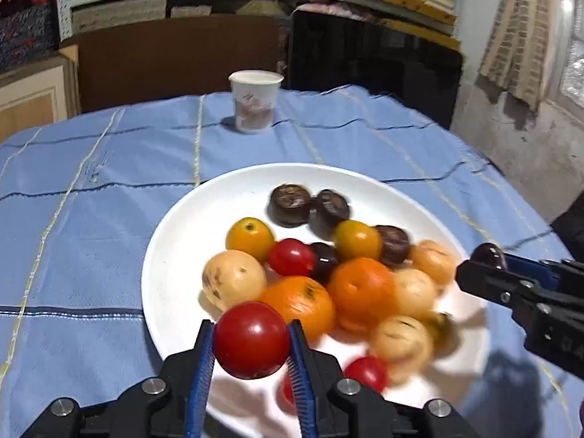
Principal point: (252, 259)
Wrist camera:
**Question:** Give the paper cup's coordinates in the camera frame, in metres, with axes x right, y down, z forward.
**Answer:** (0.008, -0.221, 0.361)

